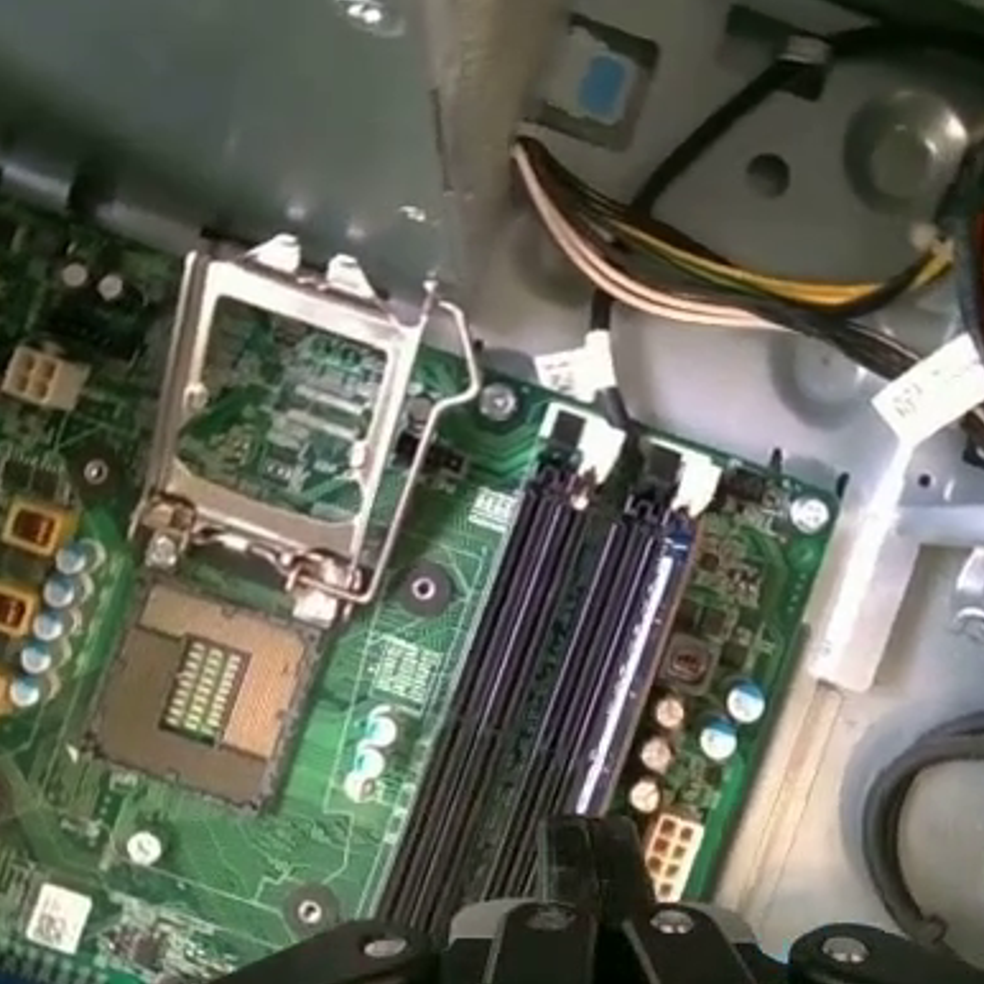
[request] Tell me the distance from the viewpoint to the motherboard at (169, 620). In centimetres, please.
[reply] I'd estimate 21.5 centimetres.
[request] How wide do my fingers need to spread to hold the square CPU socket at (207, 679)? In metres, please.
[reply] My estimate is 0.040 metres.
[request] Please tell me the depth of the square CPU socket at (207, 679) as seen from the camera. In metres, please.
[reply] It's roughly 0.217 metres from the lens.
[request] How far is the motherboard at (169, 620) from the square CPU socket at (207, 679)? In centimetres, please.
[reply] 1.5 centimetres
